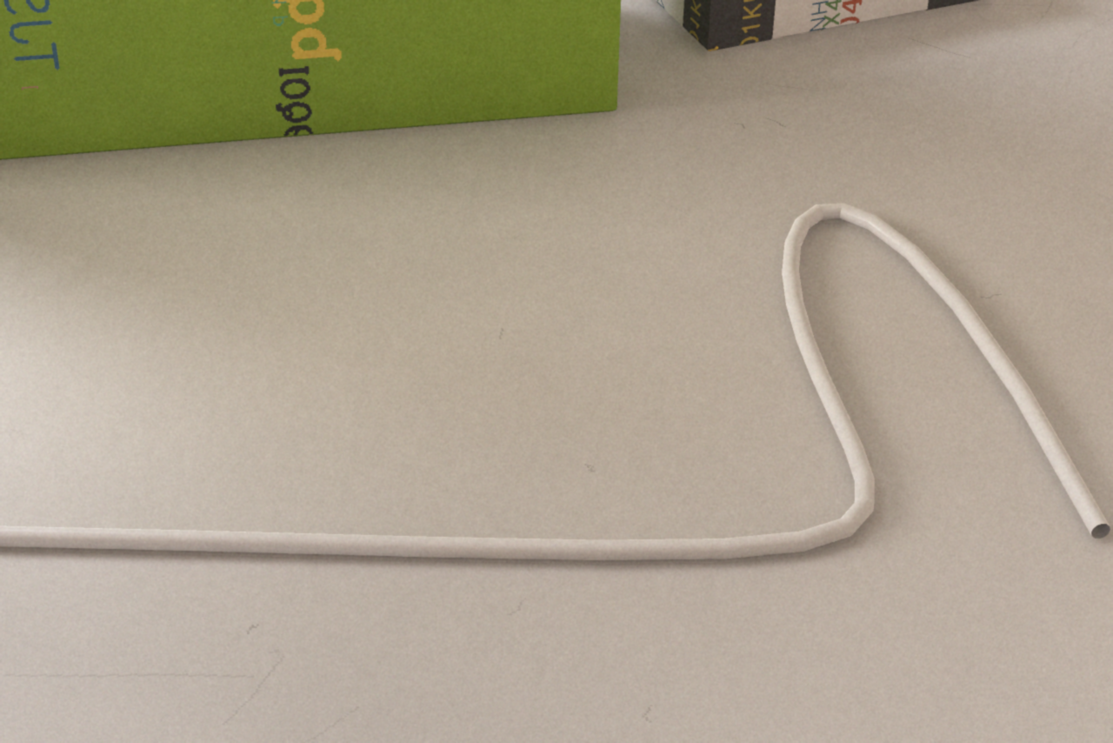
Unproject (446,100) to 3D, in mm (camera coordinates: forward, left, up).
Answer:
(424, 24, 59)

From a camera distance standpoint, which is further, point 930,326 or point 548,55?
point 548,55

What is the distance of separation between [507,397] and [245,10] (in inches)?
4.34

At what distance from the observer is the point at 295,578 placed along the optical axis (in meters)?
0.310

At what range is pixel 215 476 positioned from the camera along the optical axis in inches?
12.99

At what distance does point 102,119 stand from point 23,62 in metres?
0.020

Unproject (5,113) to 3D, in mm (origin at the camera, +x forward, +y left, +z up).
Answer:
(406, 115, 54)

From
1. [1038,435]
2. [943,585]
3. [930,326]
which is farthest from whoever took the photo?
[930,326]

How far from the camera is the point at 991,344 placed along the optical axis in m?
0.359

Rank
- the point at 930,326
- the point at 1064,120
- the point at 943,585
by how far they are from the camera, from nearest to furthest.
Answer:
the point at 943,585 < the point at 930,326 < the point at 1064,120

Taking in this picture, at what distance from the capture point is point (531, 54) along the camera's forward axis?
421 mm

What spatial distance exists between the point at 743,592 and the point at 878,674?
0.086ft

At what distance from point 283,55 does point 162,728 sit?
0.173 m

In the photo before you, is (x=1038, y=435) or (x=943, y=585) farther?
(x=1038, y=435)

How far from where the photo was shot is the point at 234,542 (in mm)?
313

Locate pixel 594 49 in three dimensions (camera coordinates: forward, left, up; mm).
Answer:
(423, -8, 70)

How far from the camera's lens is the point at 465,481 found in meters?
0.330

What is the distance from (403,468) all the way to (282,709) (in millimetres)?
58

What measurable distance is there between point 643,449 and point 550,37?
0.119 metres

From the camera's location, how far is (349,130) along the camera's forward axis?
0.424m

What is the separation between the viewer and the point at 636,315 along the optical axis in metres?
0.370

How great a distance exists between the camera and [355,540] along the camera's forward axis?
313 millimetres
